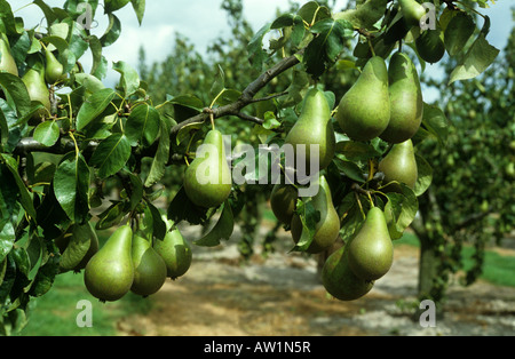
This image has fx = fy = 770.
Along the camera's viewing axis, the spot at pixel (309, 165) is 81.0 cm out.
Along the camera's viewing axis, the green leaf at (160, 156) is 90.0 cm out.
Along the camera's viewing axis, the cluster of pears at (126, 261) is 88.0 cm out.
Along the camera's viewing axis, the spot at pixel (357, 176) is 87.6 cm out.
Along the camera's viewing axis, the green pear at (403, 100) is 80.7 cm out.
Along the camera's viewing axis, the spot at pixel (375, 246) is 81.6 cm out.
